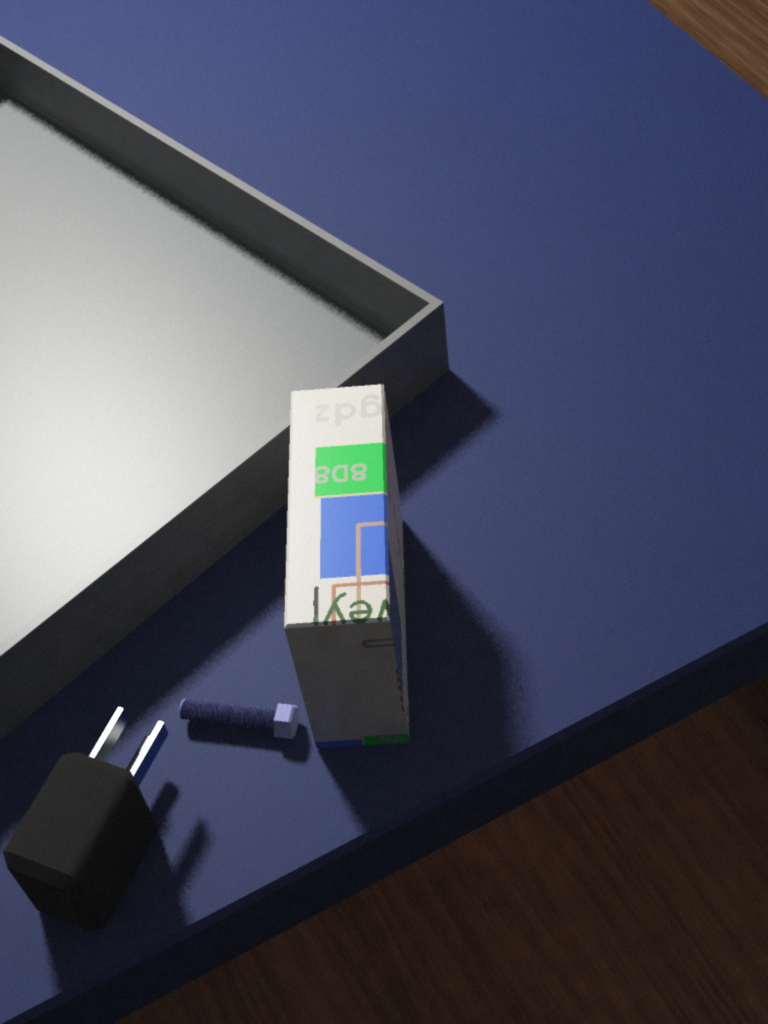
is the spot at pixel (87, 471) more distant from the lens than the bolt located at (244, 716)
Yes.
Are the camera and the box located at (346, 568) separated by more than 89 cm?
No.
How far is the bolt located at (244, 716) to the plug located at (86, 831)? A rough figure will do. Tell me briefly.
Approximately 6 cm.
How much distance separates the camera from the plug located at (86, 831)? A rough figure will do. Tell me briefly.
That's 36 cm.
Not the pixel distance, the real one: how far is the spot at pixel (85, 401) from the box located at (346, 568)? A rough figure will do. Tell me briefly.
Just about 17 cm.
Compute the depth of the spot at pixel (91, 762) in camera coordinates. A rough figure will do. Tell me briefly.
37 cm or so.
